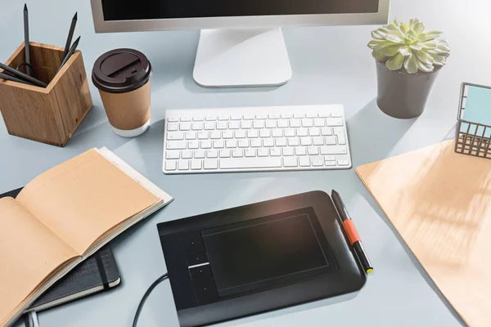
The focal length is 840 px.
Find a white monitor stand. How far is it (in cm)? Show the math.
Pixel: (241, 58)
Endpoints: (195, 59), (288, 58)
Size in the image = sqrt((288 - 195)**2 + (59 - 58)**2) = 93 px
Real size ~ 15.3 cm
Depth = focal length * real size / size in the image = 840 * 15.3 / 93 = 138.2 cm
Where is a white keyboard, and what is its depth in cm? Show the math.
Pixel: (256, 139)
Endpoints: (164, 142), (346, 137)
Size in the image = sqrt((346 - 164)**2 + (142 - 137)**2) = 182 px
Real size ~ 27.8 cm
Depth = focal length * real size / size in the image = 840 * 27.8 / 182 = 128.3 cm
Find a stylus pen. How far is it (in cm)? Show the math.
Pixel: (351, 232)
Endpoints: (332, 190), (369, 273)
Size in the image = sqrt((369 - 332)**2 + (273 - 190)**2) = 91 px
Real size ~ 12.6 cm
Depth = focal length * real size / size in the image = 840 * 12.6 / 91 = 116.3 cm
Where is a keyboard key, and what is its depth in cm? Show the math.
Pixel: (250, 163)
Endpoints: (220, 163), (281, 162)
Size in the image = sqrt((281 - 220)**2 + (163 - 162)**2) = 61 px
Real size ~ 9.1 cm
Depth = focal length * real size / size in the image = 840 * 9.1 / 61 = 125.3 cm
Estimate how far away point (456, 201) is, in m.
1.207
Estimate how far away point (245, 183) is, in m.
1.243
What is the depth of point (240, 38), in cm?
140.8
